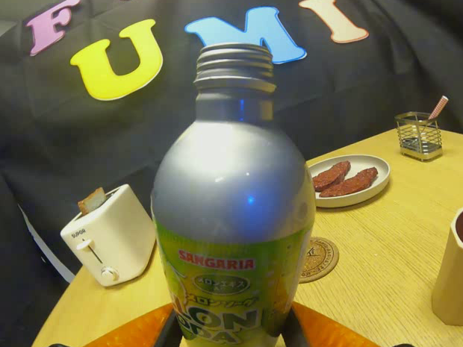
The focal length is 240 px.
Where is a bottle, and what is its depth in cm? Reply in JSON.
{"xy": [231, 197], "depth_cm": 6.9}
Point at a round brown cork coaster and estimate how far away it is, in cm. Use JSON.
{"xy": [320, 253], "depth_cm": 29.5}
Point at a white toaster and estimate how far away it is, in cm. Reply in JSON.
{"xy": [108, 236], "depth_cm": 36.6}
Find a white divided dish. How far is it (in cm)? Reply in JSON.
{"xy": [361, 161], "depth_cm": 49.2}
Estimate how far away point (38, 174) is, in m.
0.65
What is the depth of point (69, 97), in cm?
58.5
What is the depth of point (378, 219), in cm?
31.2
